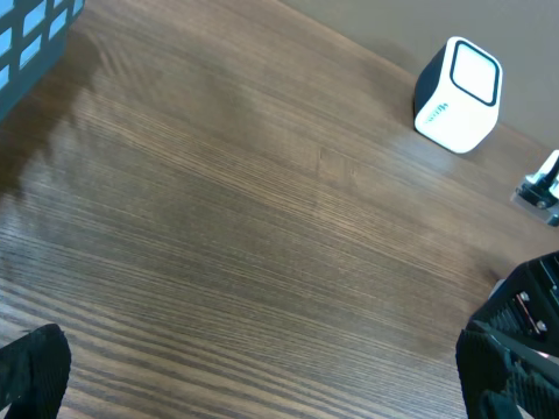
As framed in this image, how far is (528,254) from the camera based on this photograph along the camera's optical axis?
0.430 metres

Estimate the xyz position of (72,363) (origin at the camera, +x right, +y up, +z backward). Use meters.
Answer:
(-0.101, -0.076, -0.180)

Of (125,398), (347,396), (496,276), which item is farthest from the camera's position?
(496,276)

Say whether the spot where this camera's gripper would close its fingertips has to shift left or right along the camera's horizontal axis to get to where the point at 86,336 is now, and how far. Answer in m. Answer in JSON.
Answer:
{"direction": "left", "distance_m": 0.094}

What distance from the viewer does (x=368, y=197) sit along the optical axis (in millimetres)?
361

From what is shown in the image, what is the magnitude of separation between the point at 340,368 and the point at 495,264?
9.30 inches

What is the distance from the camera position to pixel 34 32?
203mm

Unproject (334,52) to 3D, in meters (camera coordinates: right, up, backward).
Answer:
(0.075, 0.213, -0.516)

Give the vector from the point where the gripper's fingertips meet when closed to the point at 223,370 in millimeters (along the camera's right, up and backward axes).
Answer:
(-27, -56, -115)

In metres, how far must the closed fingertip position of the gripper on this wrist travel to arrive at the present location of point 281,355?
0.147

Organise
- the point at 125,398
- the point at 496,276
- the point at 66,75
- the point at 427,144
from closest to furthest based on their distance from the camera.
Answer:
the point at 125,398
the point at 66,75
the point at 496,276
the point at 427,144

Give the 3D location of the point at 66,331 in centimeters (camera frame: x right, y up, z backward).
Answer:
(-10.8, -6.2, -18.6)

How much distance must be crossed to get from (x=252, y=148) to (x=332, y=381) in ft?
0.634

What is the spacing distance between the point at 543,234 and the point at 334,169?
0.303 meters

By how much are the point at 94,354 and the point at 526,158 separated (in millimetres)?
649

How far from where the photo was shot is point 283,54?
1.483ft

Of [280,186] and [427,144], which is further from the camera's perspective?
[427,144]

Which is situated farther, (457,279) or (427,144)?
(427,144)

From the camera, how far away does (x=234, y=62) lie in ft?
1.295

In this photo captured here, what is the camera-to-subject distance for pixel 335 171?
36.2 centimetres

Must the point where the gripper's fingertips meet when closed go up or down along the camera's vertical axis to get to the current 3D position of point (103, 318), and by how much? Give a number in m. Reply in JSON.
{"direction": "down", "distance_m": 0.024}

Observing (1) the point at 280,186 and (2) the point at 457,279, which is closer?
(1) the point at 280,186

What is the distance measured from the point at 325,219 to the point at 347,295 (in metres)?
0.067

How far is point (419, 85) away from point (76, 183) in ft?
1.493

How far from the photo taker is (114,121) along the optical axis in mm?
278

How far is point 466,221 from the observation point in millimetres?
413

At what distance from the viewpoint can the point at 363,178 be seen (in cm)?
37.6
